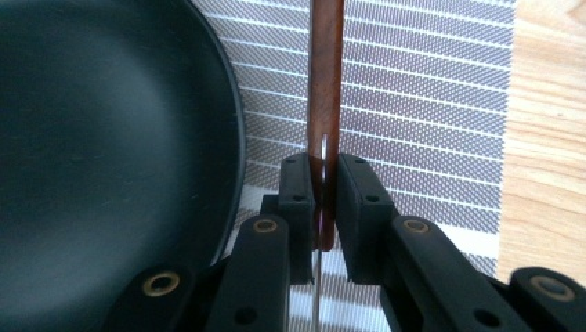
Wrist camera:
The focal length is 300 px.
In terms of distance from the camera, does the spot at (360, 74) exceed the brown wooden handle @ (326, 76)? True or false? True.
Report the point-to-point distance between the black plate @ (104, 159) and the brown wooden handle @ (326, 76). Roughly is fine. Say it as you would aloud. Twelve centimetres.
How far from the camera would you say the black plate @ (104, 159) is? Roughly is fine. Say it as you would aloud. Fourteen centimetres.
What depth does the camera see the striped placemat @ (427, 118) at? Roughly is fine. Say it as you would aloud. Sixteen centimetres.
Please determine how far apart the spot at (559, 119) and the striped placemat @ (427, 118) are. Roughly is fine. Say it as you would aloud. Seven centimetres.
